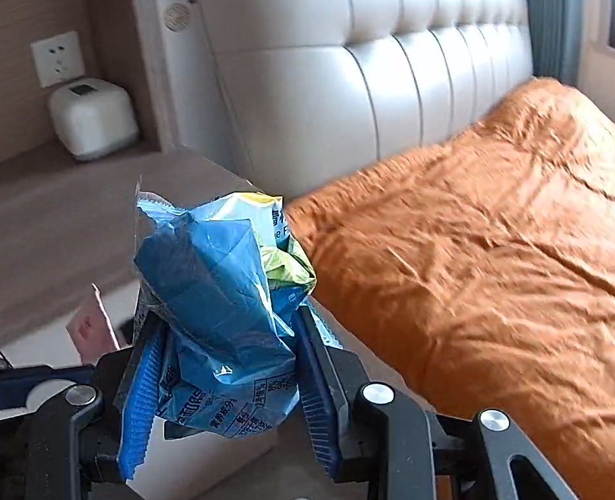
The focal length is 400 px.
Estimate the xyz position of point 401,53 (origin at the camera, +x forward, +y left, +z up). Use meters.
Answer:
(0.863, -0.246, 0.463)

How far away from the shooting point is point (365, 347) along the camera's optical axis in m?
0.689

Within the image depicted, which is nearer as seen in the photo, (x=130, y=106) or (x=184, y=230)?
(x=184, y=230)

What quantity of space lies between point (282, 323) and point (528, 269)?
77.3 centimetres

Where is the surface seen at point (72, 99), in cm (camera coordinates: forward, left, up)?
(47.1, 33.4, 22.0)

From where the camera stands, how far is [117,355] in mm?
88

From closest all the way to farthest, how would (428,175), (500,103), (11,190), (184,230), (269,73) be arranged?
1. (184,230)
2. (11,190)
3. (269,73)
4. (428,175)
5. (500,103)

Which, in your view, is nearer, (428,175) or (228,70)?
(228,70)

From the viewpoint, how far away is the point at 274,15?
0.607 m

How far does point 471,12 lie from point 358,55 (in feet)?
2.157

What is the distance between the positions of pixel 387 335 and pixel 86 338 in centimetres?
53.1

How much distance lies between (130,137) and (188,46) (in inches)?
9.69

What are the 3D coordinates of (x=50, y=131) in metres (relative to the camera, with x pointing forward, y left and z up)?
(0.569, 0.447, 0.209)

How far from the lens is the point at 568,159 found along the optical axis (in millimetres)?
1057

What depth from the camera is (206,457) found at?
26.99 inches

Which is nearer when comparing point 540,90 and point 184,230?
point 184,230

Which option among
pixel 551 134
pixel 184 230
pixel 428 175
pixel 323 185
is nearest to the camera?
pixel 184 230

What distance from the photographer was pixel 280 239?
123 millimetres

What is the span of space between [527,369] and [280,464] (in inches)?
25.74

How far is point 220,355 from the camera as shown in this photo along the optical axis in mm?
103

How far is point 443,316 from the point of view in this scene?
638mm

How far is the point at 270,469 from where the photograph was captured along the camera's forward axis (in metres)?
0.901

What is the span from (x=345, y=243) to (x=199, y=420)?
0.676 meters
